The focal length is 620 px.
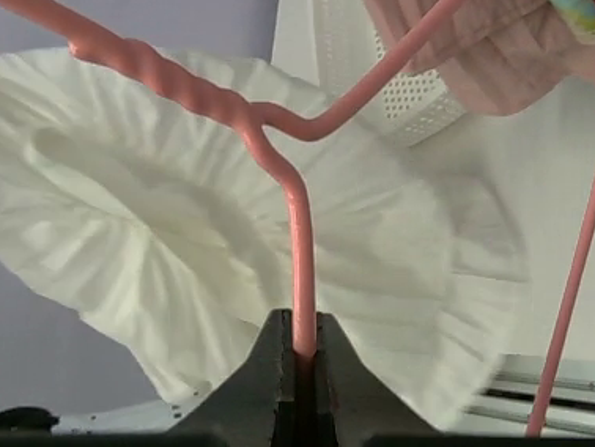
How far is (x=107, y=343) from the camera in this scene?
92.4 centimetres

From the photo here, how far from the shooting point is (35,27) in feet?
2.94

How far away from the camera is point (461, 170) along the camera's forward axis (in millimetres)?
672

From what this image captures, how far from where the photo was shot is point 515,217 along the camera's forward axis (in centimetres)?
60.3

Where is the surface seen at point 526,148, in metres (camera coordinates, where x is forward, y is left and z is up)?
(0.608, -0.228, 0.074)

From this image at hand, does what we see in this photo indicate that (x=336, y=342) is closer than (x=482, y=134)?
Yes

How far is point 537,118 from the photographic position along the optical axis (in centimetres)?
60.4

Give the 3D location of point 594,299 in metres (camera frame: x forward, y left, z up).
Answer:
(0.523, -0.257, -0.066)

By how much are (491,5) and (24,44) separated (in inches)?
28.96

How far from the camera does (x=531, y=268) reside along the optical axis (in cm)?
57.9

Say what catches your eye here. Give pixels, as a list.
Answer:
- bare pink hanger (303, 244)

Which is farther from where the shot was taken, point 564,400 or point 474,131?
point 474,131

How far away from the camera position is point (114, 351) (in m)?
0.93

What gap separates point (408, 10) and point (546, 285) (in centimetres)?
32.5

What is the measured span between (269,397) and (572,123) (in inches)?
22.12

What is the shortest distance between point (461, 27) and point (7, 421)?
55.6 cm

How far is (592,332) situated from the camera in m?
0.52

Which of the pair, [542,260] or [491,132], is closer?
[542,260]
